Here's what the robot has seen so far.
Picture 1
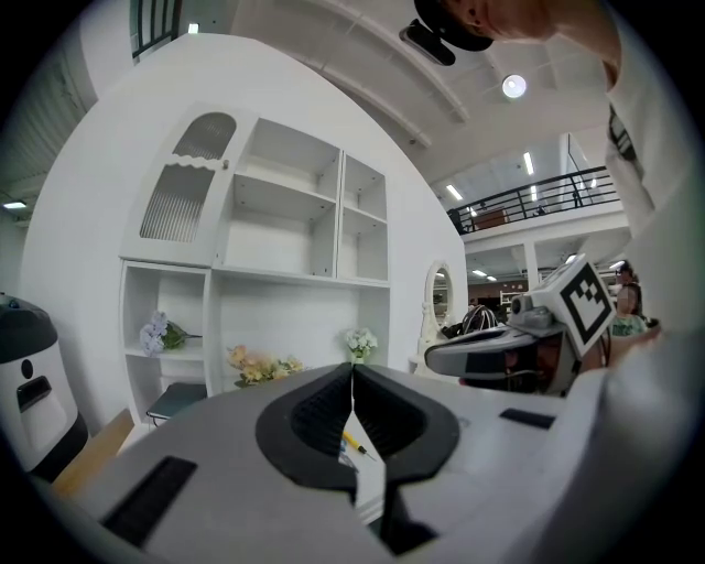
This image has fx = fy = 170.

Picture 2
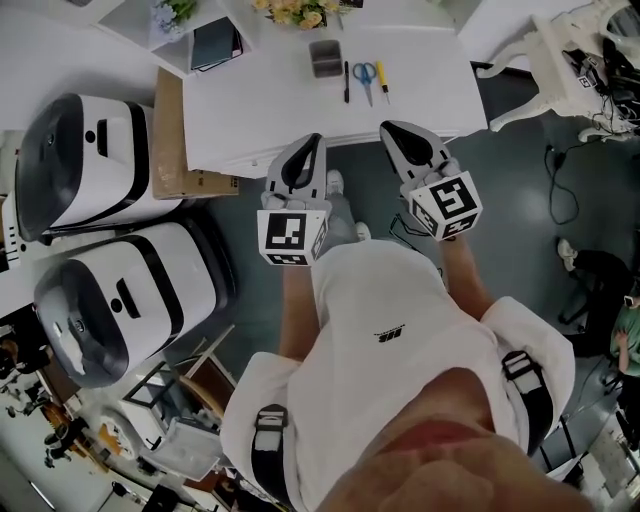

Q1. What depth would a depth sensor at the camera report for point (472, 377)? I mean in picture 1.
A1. 0.121 m

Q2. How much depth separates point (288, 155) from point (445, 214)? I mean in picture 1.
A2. 1.164 m

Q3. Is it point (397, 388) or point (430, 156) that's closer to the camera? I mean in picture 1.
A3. point (397, 388)

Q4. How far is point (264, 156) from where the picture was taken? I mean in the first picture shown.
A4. 0.683 m

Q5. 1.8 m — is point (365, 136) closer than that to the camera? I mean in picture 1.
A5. yes

